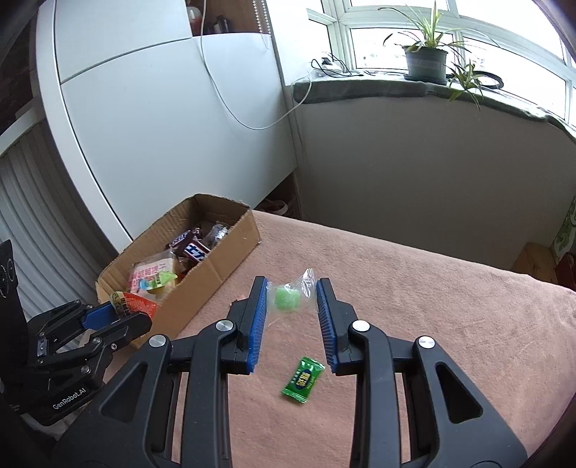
In the comparison between the spot at x=295, y=222 and the spot at x=464, y=241, the closer to the camera is the spot at x=295, y=222.
Going straight from the spot at x=441, y=111 to the spot at x=295, y=222 covers 0.510 m.
The depth at the spot at x=186, y=312 is 0.248 m.
The picture puts the spot at x=441, y=111 at a depth of 0.437 m.
From the viewpoint, the spot at x=325, y=127 is farther than the spot at x=201, y=317 by approximately 0.408 m.
